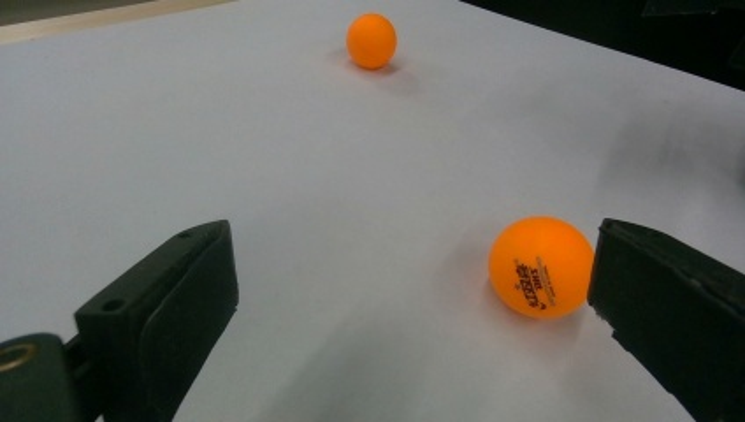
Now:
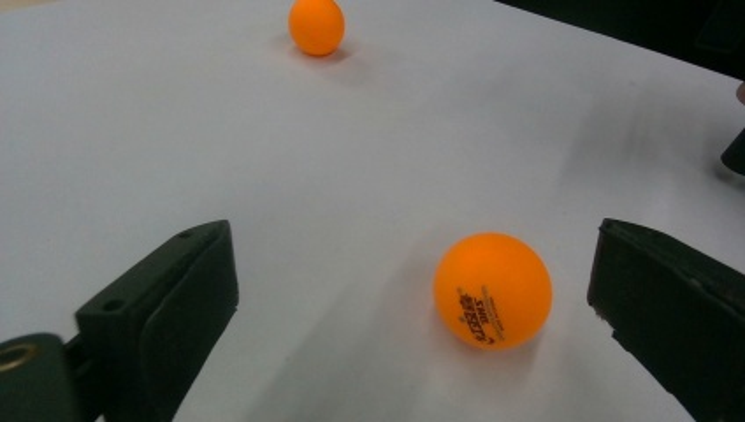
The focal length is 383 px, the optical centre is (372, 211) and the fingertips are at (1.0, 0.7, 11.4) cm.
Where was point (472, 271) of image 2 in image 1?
[527, 245]
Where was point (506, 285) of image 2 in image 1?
[558, 258]
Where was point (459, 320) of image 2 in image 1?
[514, 288]
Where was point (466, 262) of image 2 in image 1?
[521, 239]
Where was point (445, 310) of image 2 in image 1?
[500, 281]
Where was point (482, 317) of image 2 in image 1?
[536, 283]
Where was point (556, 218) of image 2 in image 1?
[594, 218]
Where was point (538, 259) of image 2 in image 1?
[584, 239]
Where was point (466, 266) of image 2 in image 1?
[521, 241]
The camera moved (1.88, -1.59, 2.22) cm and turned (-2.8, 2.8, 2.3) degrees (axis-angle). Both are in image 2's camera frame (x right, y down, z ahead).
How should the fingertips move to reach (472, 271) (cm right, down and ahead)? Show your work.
Match in image 1: (527, 245)
Lens distortion: small
With the camera's turn undone = (527, 245) rotated by (2.8, -2.8, -2.3) degrees = (506, 220)
Disparity in y = 220 − 271 = -51 px
Pixels from centre = 220 − 211 = 9 px
Depth = (focal length × move down − pixels from centre × move ahead) / disparity = (383 × (-1.59) − 9 × 2.22) / (-51) = (-608.97 − 19.98) / (-51) = -628.95 / (-51) = 12.3 cm
Right of the camera = (x − centre x) × depth / focal length = (472 − 372) × 12.3 / 383 = 3.2 cm
Down from the camera = (y − centre y) × depth / focal length = (271 − 211) × 12.3 / 383 = 1.9 cm
Offset = (right, down, depth) − fingertips = (3.2, 1.9, 12.3) − (1.0, 0.7, 11.4) = (2.2, 1.2, 0.9) cm
If I closed now, would that point be between the fingertips? maybe
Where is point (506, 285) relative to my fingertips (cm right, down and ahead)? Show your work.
Match in image 1: (558, 258)
Lens distortion: small
With the camera's turn undone = (558, 258) rotated by (2.8, -2.8, -2.3) degrees = (536, 231)
Disparity in y = 231 − 285 = -54 px
Pixels from centre = 231 − 211 = 20 px
Depth = (focal length × move down − pixels from centre × move ahead) / disparity = (383 × (-1.59) − 20 × 2.22) / (-54) = (-608.97 − 44.4) / (-54) = -653.37 / (-54) = 12.1 cm
Right of the camera = (x − centre x) × depth / focal length = (506 − 372) × 12.1 / 383 = 4.2 cm
Down from the camera = (y − centre y) × depth / focal length = (285 − 211) × 12.1 / 383 = 2.3 cm
Offset = (right, down, depth) − fingertips = (4.2, 2.3, 12.1) − (1.0, 0.7, 11.4) = (3.2, 1.6, 0.7) cm
If I closed now, would that point be between the fingertips? maybe
